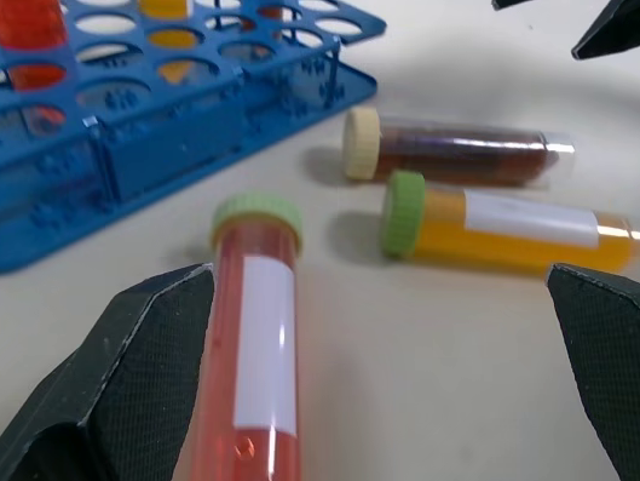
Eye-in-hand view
- How far back from the lens is the spot at pixel (561, 176)? No need to be exact.
- 25 centimetres
- Compared with the spot at pixel (0, 194), is the spot at pixel (154, 41) closer to the camera? (yes/no)
- no
- How much further from the camera does the spot at pixel (283, 6) appear to be than the spot at pixel (515, 241)? No need to be exact.
- 10 centimetres
- What depth does the camera see the spot at pixel (505, 273) at? No need to be exact.
- 20 centimetres
- Checking: how far is the spot at pixel (561, 176) from the spot at pixel (283, 6)? No need to be exact.
- 19 centimetres
